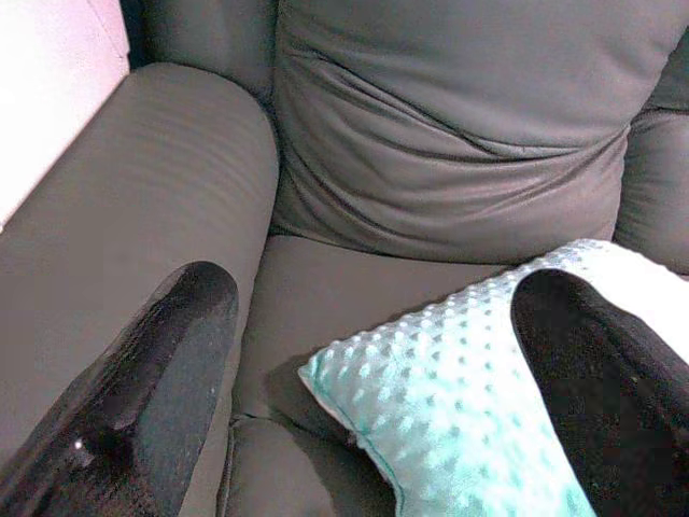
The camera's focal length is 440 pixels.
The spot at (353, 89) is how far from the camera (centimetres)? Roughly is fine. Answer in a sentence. That's 49 centimeters.
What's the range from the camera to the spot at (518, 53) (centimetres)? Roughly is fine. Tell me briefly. 47 centimeters, roughly.
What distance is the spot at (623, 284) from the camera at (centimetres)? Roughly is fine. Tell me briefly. Maybe 44 centimeters.
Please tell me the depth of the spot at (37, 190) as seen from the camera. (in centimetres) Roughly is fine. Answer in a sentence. It's about 33 centimeters away.
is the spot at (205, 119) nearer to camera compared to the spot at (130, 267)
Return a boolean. false
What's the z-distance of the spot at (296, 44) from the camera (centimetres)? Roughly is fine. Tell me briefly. Estimated at 50 centimeters.
